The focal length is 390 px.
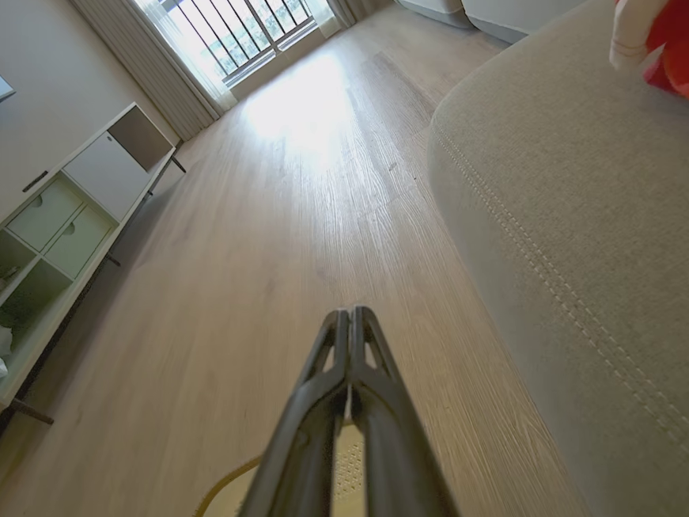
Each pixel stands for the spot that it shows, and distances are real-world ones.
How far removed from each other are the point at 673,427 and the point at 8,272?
180.0 cm

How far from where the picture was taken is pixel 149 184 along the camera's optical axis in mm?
2079

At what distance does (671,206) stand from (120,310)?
1.70 meters

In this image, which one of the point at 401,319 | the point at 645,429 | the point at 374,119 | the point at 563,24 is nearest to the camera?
the point at 645,429

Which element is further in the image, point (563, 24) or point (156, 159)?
point (156, 159)

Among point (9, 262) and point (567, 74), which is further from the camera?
point (9, 262)

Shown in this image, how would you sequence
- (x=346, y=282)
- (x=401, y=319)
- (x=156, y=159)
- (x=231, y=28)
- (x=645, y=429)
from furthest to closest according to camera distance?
1. (x=231, y=28)
2. (x=156, y=159)
3. (x=346, y=282)
4. (x=401, y=319)
5. (x=645, y=429)

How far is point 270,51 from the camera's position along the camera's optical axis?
127.52 inches

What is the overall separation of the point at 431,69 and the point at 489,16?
0.35m

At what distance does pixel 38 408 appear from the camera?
1.33 metres

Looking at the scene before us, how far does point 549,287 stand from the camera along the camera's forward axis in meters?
0.23

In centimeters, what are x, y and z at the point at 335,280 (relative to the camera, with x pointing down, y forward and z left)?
(5.3, 91.8, 2.2)

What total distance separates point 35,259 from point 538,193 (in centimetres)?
163.2

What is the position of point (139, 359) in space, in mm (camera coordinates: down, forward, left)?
(302, 1174, 613)

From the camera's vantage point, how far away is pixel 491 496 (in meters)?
0.46

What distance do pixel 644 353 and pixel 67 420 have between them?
1.45 m

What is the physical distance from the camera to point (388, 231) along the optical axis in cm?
93.6

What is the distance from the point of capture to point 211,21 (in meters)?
3.07

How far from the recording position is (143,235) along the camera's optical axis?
6.854ft

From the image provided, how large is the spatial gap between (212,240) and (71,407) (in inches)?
27.65

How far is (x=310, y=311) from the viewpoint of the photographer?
2.897 feet

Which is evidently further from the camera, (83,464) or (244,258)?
(244,258)

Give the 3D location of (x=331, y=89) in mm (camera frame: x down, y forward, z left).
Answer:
(-903, 2083, 67)
